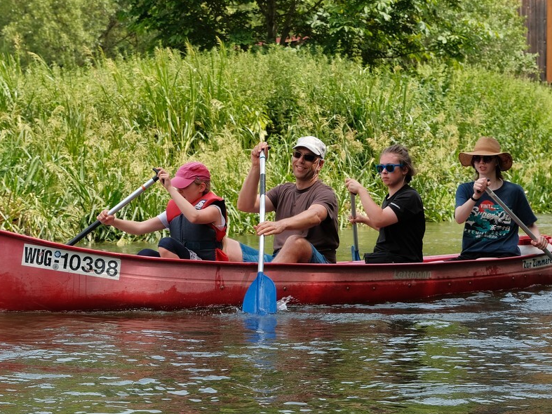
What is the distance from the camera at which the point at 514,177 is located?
17.9m

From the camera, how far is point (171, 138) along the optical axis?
49.9ft

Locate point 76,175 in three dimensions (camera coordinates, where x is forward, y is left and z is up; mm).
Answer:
(13207, 2306, 360)

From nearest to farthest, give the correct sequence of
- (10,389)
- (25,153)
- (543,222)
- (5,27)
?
1. (10,389)
2. (25,153)
3. (543,222)
4. (5,27)

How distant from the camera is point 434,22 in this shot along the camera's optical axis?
2256cm

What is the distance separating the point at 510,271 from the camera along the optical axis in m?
9.97

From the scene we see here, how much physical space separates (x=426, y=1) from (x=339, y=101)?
218 inches

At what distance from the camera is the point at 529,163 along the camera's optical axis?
18987 mm

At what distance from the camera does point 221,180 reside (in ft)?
45.8

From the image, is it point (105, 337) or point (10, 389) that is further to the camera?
point (105, 337)

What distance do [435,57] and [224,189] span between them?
9.93 meters

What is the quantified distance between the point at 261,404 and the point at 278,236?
14.2 ft

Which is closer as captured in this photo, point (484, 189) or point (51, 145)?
point (484, 189)

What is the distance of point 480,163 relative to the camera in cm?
976

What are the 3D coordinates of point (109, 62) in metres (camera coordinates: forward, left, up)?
(16.10, 2.34, 2.04)

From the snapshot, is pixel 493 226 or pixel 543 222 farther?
pixel 543 222

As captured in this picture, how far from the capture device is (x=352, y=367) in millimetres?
6514

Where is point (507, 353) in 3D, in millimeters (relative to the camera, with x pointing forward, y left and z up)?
(6988, -1397, -883)

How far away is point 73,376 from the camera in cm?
621

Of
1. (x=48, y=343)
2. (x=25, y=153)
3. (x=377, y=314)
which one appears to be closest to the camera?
(x=48, y=343)

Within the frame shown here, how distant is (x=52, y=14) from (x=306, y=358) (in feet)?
112

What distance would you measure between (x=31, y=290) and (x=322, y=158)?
244 cm

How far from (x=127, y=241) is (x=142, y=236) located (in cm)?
69
